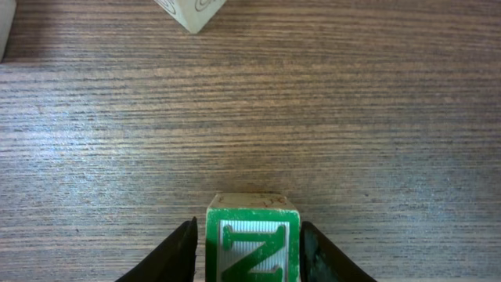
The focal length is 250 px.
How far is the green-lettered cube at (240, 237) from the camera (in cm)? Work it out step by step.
Actual size: about 2.8 cm
Edges: (207, 237), (298, 237)
Apparent size = 298 - 207 = 91 px
Distance from the camera = focal length * actual size / apparent size = 250 * 2.8 / 91 = 7.7 cm
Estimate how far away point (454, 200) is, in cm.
11.1
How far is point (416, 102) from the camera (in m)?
0.113
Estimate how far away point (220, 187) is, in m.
0.110
